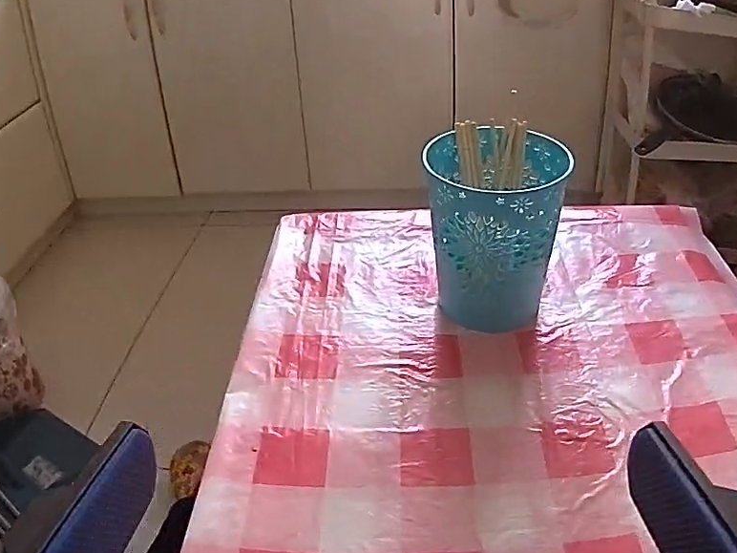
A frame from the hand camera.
What is the true length of the blue cup, not its size in pixels? No need to be exact.
It's 200 mm long.
Do you know how wide the blue cup is? No need to be exact.
108 mm wide.
What is the distance between the camera and the blue cup? No need to be exact.
That's 473 mm.
What's the range from the camera to the table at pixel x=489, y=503? No need to be exact.
Depth: 392 mm.
